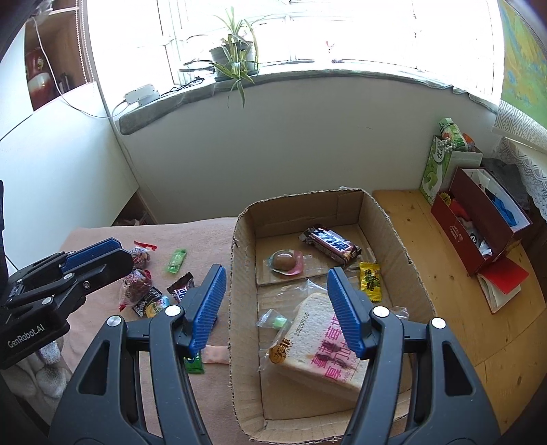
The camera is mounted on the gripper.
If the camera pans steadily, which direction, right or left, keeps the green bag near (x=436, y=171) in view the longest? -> right
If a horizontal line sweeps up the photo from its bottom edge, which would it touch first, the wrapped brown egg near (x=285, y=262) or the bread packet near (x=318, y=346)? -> the bread packet
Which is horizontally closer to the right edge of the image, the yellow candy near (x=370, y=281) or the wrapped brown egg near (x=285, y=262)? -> the yellow candy
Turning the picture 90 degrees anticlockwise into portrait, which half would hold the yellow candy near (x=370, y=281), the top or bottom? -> top
